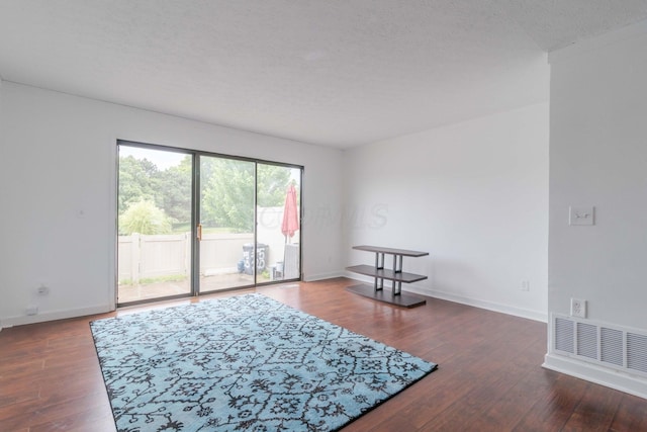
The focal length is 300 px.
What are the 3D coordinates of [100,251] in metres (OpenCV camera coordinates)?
(-2.82, 0.45, 3.85)

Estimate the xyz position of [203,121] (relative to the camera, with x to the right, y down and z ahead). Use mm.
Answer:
(-1817, -1426, 4609)

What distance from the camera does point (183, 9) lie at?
6.82 ft

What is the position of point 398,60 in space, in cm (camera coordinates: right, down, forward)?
(67, -139, 271)

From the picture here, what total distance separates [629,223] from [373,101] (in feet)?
8.66

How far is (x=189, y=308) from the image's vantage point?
4.01 metres

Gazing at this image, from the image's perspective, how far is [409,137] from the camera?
17.2ft

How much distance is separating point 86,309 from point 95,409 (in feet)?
7.59

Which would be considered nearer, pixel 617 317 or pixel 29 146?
pixel 617 317

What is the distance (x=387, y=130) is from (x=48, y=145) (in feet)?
14.9

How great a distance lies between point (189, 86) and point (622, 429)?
4.45 meters

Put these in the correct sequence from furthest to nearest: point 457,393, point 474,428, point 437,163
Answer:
point 437,163 → point 457,393 → point 474,428

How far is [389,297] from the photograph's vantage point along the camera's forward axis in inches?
181

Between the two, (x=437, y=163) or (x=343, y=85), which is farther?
(x=437, y=163)

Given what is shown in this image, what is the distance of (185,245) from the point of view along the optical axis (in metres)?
4.54

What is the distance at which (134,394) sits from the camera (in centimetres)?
210

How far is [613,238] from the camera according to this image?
7.42 feet

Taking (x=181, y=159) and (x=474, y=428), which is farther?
(x=181, y=159)

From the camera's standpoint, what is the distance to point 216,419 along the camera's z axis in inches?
72.8

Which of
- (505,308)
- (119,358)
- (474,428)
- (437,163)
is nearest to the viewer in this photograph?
(474,428)

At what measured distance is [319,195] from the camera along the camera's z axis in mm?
6133

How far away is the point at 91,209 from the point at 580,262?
5140 millimetres

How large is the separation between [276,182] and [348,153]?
178cm
